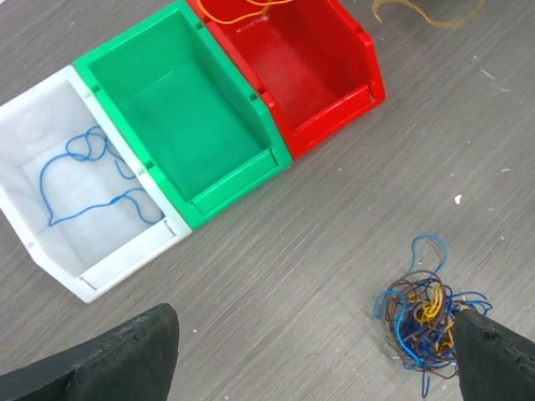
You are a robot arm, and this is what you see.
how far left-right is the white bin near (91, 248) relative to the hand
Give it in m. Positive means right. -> -0.232
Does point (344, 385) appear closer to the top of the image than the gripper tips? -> no
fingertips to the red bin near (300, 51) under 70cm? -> yes
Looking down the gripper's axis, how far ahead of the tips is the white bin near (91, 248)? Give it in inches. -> 9.0
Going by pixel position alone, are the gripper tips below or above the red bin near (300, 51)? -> below
